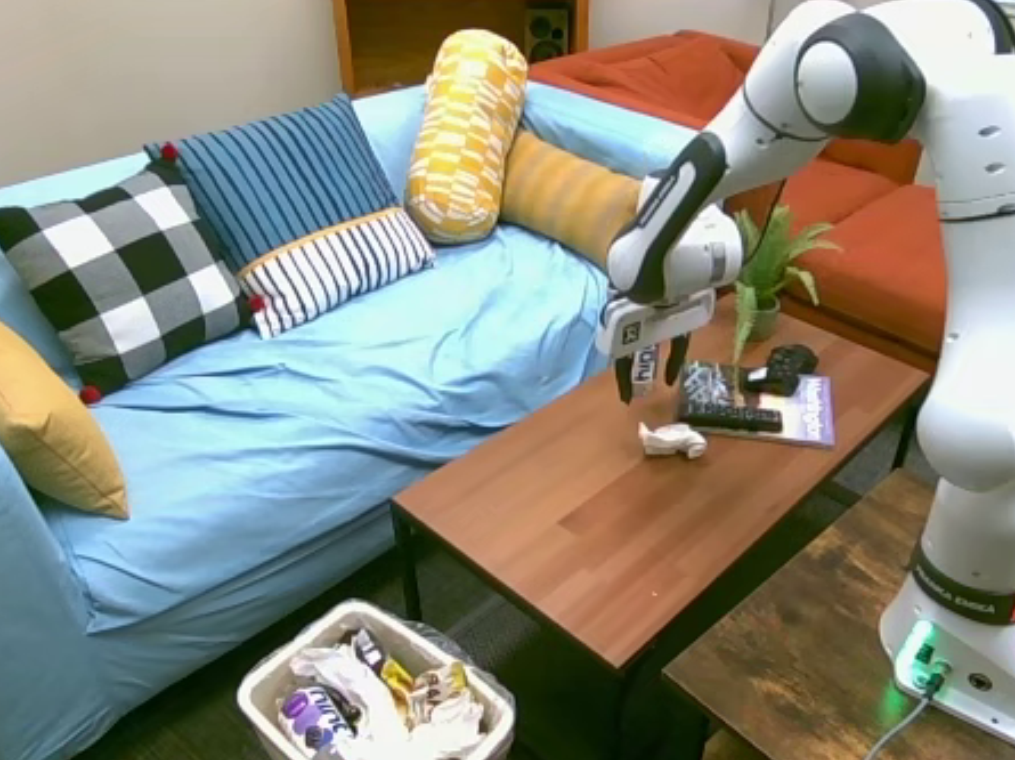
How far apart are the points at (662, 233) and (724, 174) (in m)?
0.106
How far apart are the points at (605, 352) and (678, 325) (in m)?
0.129
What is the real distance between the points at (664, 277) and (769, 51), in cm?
29.4
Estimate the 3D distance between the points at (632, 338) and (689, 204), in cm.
31.0
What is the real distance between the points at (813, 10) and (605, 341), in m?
0.525
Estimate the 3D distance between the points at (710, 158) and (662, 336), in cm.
38.8
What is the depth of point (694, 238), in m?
1.117
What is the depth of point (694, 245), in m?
1.113
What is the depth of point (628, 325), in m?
1.261
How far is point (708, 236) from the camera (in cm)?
112.3
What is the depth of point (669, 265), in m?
1.091
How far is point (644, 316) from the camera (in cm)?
126.9
